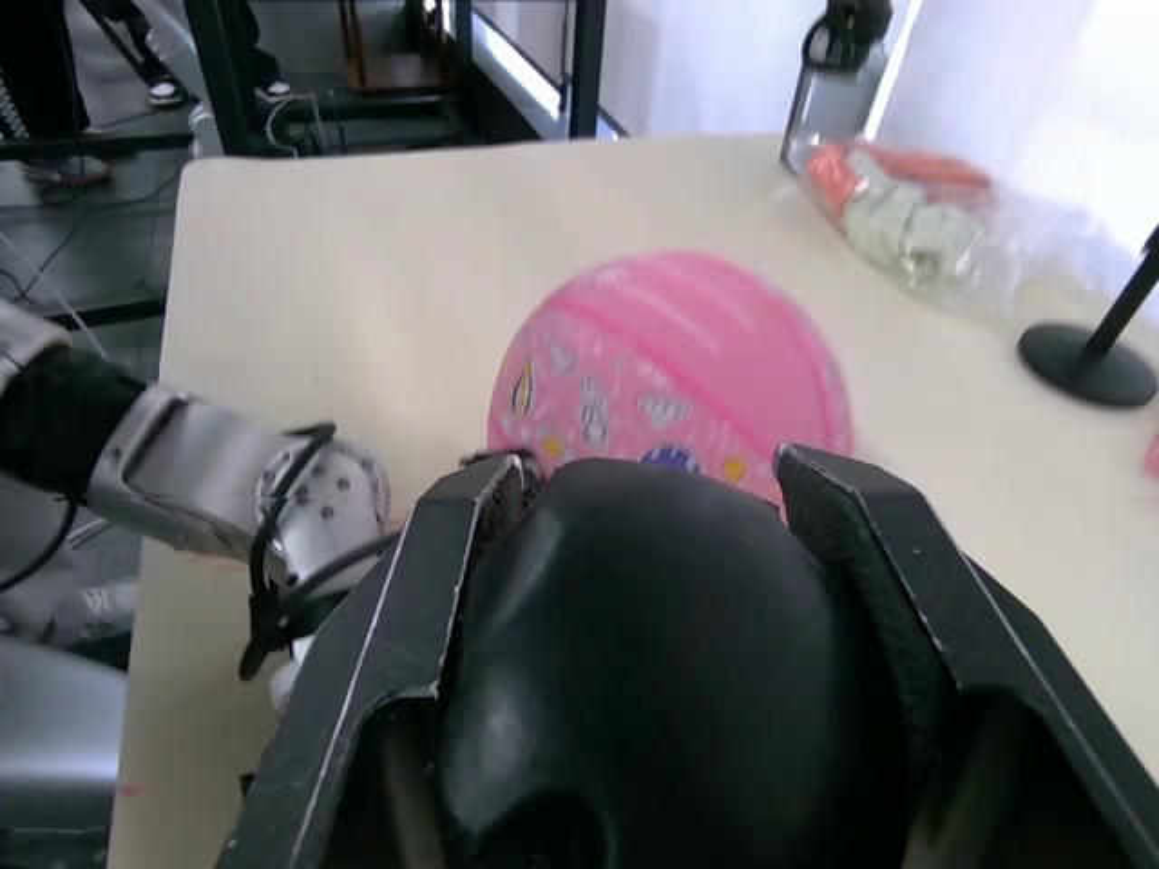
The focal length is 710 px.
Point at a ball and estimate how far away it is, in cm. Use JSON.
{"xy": [670, 361], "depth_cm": 28.0}
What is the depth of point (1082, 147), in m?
0.715
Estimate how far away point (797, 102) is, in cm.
78.4
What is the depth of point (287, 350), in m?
0.519
